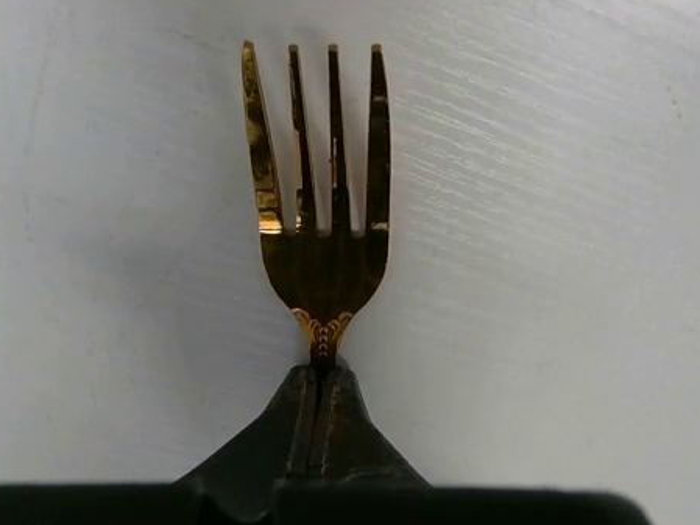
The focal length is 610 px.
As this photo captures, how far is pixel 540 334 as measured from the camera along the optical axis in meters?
0.142

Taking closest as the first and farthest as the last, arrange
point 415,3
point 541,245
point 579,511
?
point 579,511
point 415,3
point 541,245

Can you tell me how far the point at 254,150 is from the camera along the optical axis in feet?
0.388

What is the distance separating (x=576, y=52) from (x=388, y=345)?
7.2 centimetres

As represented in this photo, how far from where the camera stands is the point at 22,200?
0.418 feet

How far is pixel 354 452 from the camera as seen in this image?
0.296 feet

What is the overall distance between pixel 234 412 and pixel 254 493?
84 millimetres

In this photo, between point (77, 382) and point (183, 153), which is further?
point (77, 382)

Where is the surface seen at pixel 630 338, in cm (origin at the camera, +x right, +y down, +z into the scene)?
(6.6, 1.8, 14.2)

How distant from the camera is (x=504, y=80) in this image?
0.378 feet

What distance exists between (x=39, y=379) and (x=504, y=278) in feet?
0.380

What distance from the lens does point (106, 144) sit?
0.122 m

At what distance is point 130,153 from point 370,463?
0.078 metres

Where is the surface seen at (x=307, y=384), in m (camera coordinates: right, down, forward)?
(-0.009, 0.026, 0.129)

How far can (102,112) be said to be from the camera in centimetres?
11.9

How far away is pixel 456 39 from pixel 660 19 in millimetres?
35

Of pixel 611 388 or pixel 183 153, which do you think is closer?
pixel 183 153

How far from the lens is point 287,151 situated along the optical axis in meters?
0.122

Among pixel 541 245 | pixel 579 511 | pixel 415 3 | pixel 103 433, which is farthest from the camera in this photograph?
pixel 103 433

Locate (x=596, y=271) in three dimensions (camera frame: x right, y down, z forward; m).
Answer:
(0.054, 0.002, 0.134)

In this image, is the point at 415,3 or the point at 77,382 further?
the point at 77,382

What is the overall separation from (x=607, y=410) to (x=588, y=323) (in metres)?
0.029

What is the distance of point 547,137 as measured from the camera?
120mm
